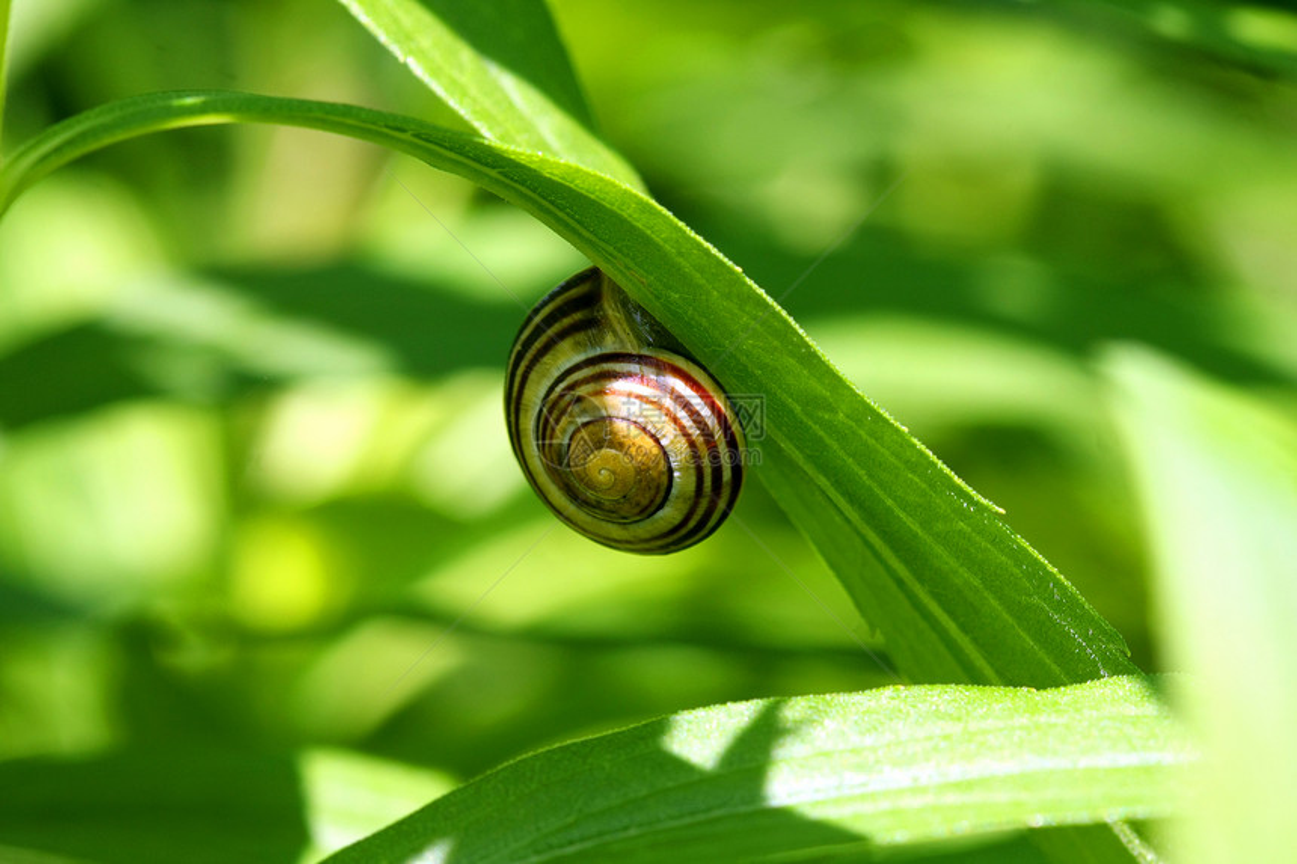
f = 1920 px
### width check, the snail shell at pixel (620, 422) vs 36 millimeters: is it wider
Write 1 for yes and 0 for no.
0

### From this vantage point, how far off is the snail shell at pixel (620, 422) in mm? Reply in plain English.
About 135 millimeters.

